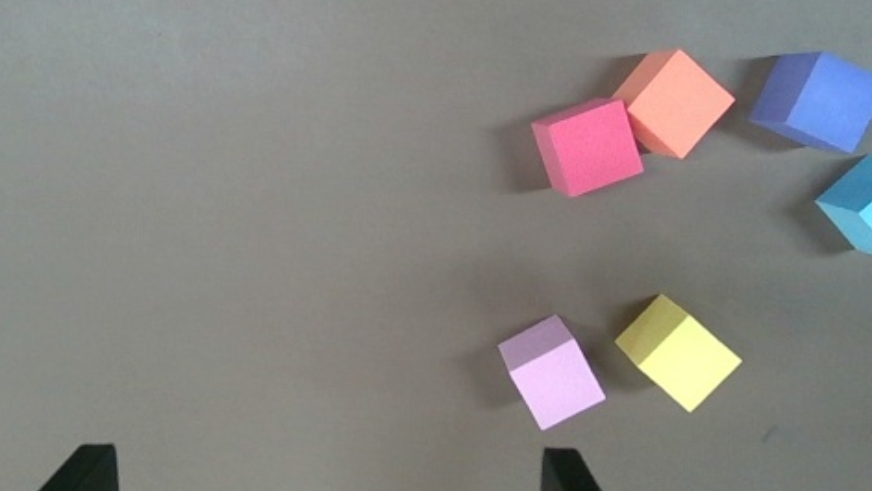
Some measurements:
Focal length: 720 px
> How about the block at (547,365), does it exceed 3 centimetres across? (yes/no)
Yes.
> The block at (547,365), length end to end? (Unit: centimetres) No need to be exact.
8
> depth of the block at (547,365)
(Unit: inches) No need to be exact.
23
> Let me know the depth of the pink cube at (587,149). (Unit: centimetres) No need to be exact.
55
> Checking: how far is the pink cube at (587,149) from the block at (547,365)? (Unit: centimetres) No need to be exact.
18
